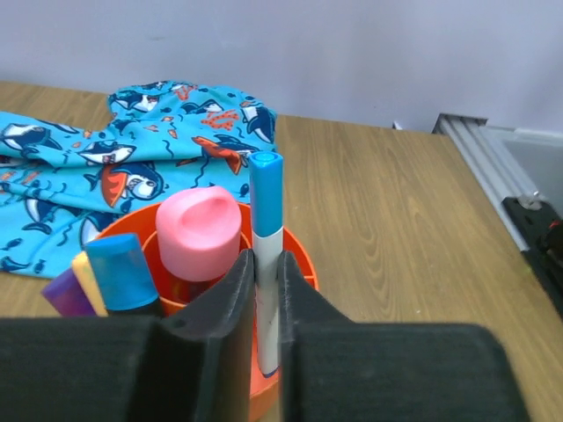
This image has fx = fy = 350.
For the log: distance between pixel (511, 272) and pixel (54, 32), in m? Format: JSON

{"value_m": 0.690}

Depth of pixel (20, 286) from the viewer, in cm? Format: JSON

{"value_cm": 28.8}

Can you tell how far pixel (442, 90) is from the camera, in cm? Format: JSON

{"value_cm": 58.7}

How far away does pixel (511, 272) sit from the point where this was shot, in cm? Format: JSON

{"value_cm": 38.2}

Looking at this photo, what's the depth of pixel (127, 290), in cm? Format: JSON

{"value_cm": 15.6}

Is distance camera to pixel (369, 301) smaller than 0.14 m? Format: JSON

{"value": false}

